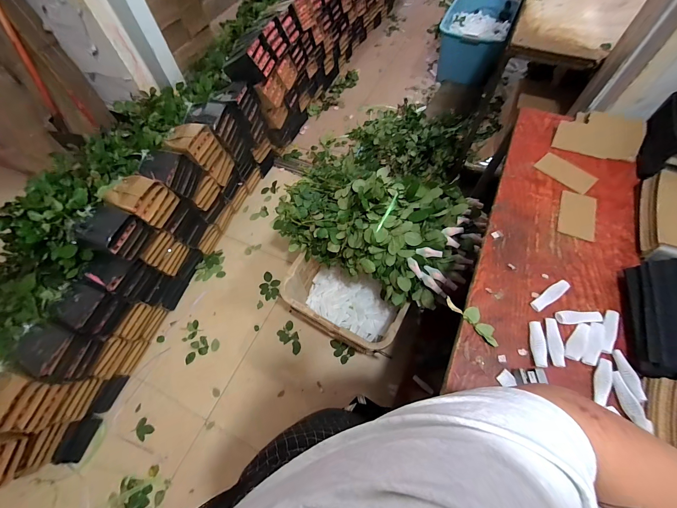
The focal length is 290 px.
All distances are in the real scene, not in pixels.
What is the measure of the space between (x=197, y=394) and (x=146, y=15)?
2.103m

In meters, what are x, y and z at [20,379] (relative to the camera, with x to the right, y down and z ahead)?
(-1.045, 0.413, 0.962)

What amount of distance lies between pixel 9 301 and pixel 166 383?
0.685 metres

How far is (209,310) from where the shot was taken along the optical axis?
1502mm

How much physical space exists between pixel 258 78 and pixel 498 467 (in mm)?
1771

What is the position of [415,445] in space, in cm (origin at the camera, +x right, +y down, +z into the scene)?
(3.4, 8.5, 13.1)

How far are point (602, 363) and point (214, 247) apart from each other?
5.543ft

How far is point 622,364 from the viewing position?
555mm

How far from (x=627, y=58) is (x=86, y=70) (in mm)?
2739

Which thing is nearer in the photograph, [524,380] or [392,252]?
[524,380]

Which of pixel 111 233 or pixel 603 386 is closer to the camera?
pixel 603 386

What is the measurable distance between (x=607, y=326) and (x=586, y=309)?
0.046 metres

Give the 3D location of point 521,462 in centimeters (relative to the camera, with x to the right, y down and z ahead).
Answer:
(9.3, 10.5, 14.8)

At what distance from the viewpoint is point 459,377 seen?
56.2 centimetres

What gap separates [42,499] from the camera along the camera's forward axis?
1160 millimetres

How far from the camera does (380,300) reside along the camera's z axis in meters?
1.366

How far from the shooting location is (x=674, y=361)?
50.7 cm

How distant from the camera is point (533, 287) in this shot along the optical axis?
0.652m

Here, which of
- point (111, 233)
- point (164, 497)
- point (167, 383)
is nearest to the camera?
point (111, 233)

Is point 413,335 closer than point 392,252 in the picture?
No

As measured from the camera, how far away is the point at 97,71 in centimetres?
181.4

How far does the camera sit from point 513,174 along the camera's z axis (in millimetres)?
797

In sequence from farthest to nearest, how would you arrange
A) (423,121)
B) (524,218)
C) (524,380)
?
(423,121) → (524,218) → (524,380)
